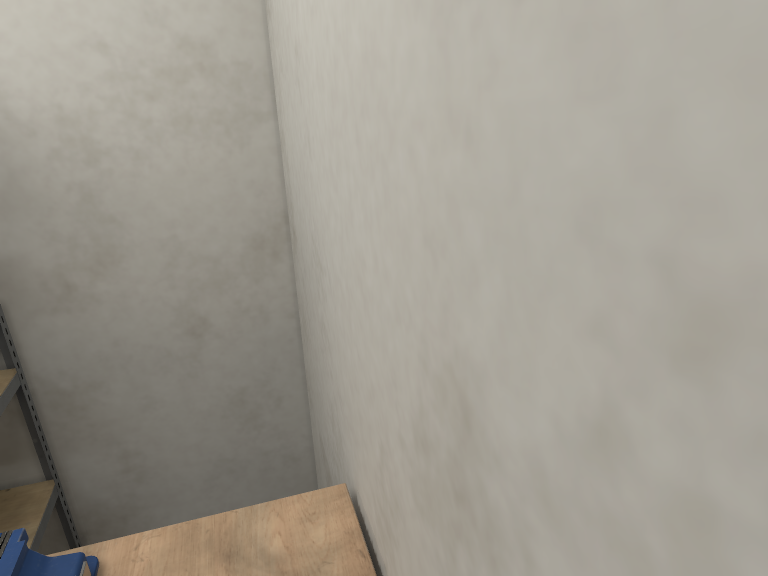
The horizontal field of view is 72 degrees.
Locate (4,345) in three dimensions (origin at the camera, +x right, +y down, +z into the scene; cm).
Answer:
(-112.7, 17.1, 157.5)

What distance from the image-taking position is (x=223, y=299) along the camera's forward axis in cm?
173.7

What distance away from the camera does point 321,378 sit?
1475 mm

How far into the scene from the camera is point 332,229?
3.202ft

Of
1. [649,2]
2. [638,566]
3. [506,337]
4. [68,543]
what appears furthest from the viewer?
[68,543]

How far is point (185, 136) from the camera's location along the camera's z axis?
1.536m

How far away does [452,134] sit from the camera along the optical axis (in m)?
0.413

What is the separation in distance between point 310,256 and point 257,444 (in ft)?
3.148

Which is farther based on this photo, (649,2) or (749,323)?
(649,2)

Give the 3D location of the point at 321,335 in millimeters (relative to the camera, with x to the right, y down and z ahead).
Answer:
(-158, 120, 1342)

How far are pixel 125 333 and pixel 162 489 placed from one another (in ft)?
2.060

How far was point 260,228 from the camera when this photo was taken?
1.691 meters

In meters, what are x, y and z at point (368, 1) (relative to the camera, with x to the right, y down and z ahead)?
(-0.017, -0.308, 0.570)

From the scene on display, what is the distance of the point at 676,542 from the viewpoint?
0.795ft

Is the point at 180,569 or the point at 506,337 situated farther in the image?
the point at 180,569

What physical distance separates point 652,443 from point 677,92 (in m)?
0.155

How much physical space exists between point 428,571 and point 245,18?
1440 millimetres

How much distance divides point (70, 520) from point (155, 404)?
499 millimetres

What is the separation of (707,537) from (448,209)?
0.288m

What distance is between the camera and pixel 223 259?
1691mm

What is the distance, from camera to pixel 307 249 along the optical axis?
1365 mm

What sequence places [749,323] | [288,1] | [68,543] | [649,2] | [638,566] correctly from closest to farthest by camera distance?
[749,323], [649,2], [638,566], [288,1], [68,543]

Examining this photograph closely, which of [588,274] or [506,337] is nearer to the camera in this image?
[588,274]
